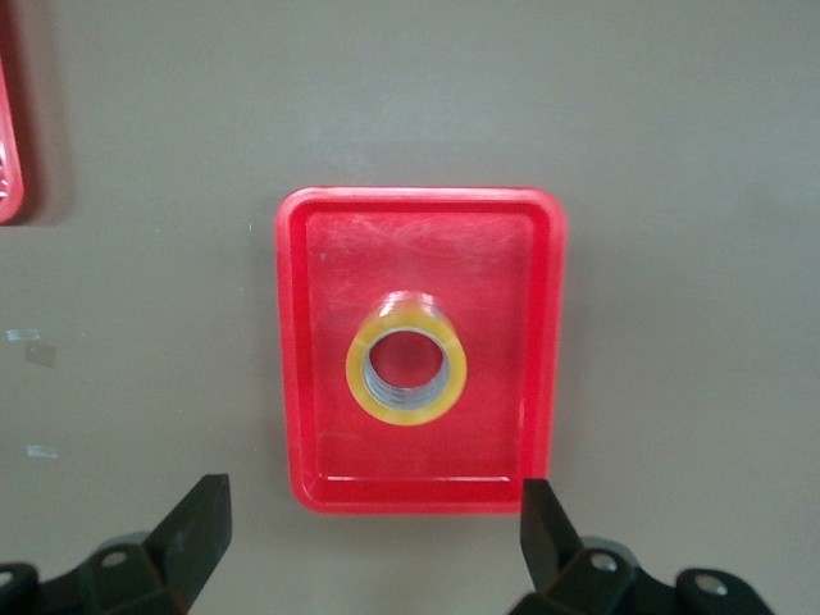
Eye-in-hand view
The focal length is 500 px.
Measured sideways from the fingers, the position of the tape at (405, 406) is 6 mm to the right.
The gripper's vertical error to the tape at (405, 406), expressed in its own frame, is 68 mm down.
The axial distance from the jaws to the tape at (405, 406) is 301 mm.
